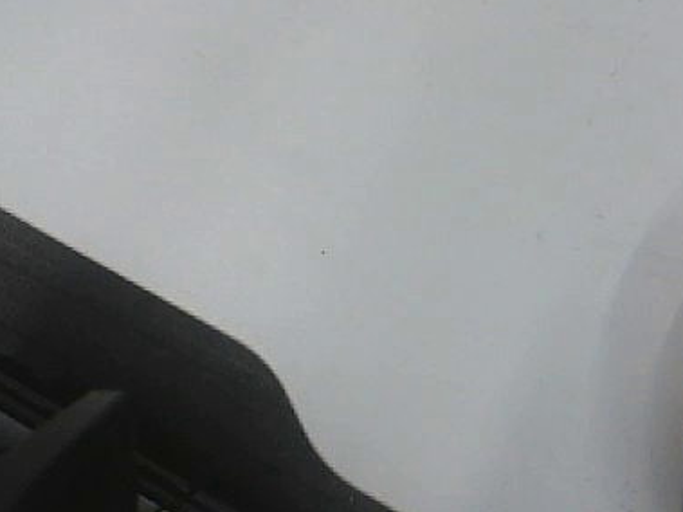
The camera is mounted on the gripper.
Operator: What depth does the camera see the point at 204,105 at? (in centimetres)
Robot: The point at 204,105 sits about 35.5 centimetres away.
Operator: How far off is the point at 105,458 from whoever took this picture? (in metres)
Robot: The camera is 0.107 metres from the point at 105,458.
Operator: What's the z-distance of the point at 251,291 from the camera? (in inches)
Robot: That's 13.6 inches.
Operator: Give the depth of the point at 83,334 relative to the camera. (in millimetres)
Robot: Close to 1217 millimetres.
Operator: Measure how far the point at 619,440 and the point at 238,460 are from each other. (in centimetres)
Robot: ~90.3 centimetres
